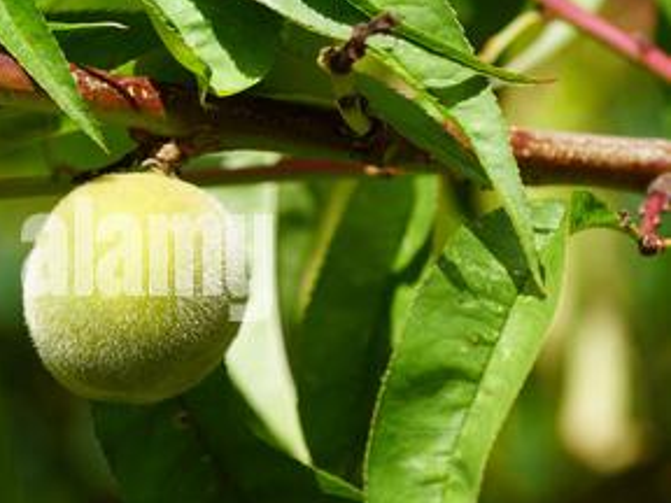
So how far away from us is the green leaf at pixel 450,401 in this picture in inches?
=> ~20.9in
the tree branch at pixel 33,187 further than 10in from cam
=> yes
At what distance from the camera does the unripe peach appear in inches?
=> ~21.0in
